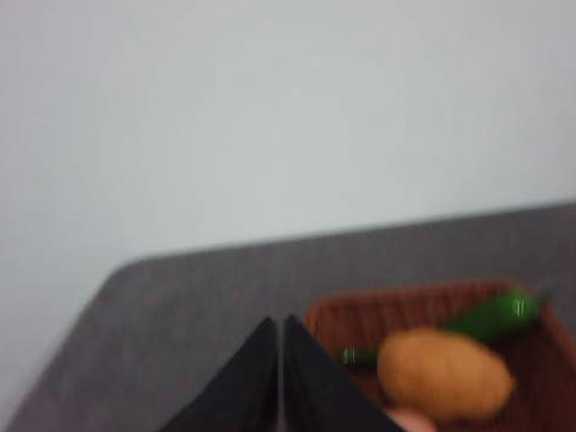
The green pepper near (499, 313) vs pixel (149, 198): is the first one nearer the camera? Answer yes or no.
Yes
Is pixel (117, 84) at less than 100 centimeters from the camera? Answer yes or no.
Yes
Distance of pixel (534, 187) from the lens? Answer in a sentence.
Looking through the camera, pixel (534, 187) is about 80.0 centimeters away.
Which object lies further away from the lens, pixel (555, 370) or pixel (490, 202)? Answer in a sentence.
When pixel (555, 370) and pixel (490, 202) are compared by camera distance, the farther is pixel (490, 202).
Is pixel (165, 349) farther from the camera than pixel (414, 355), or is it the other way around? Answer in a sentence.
Looking at pixel (165, 349) and pixel (414, 355), the one further back is pixel (165, 349).
